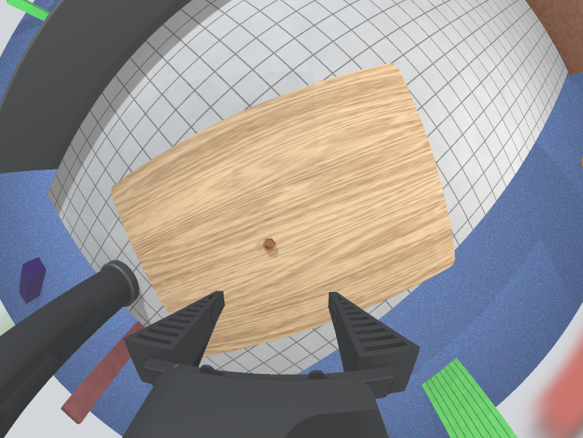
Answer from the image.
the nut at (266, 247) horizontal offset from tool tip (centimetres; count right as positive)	-2.7
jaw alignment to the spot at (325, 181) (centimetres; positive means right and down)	+5.7, -6.8
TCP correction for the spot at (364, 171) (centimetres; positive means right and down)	+11.4, -8.4
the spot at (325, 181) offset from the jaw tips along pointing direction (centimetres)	21.0
